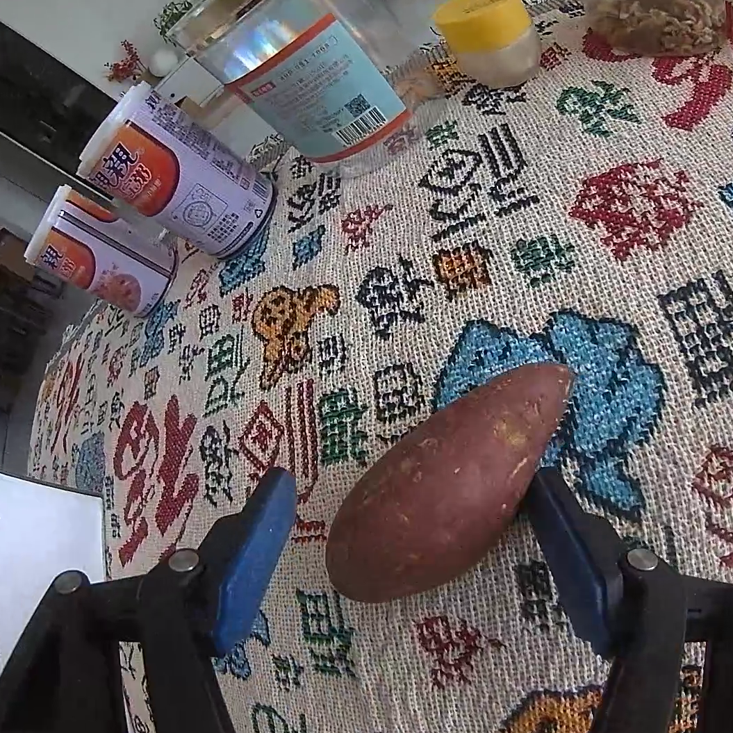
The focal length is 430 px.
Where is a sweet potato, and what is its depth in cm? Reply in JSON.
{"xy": [438, 499], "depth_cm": 9.6}
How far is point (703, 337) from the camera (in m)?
0.105
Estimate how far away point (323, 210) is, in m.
0.212
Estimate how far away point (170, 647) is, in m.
0.049
